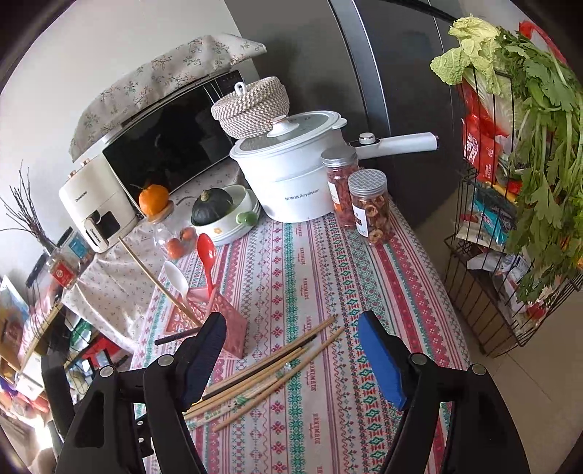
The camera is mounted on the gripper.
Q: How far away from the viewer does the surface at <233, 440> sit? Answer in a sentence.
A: I'd say 8.4 inches.
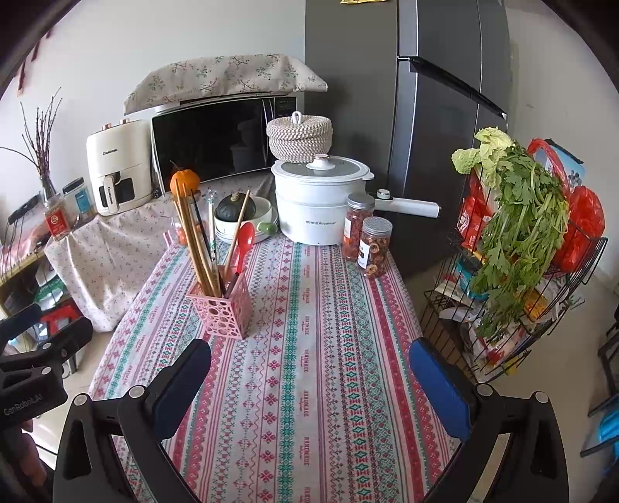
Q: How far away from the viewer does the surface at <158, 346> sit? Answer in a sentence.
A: I'd say 13.6 inches.
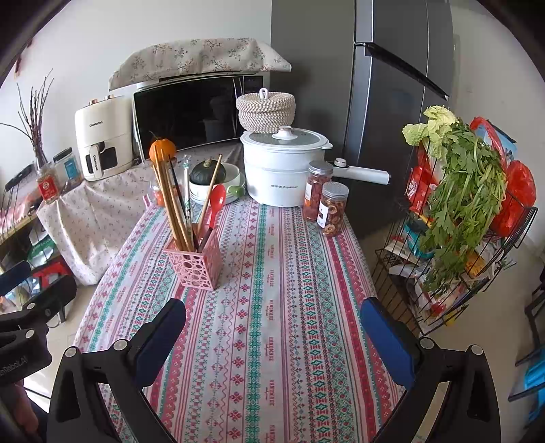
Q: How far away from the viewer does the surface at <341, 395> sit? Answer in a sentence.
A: I'd say 8.6 inches.
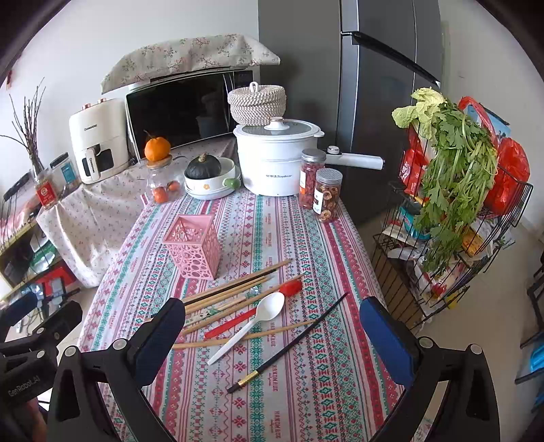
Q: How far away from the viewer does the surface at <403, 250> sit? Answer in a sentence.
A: I'd say 18.3 inches.
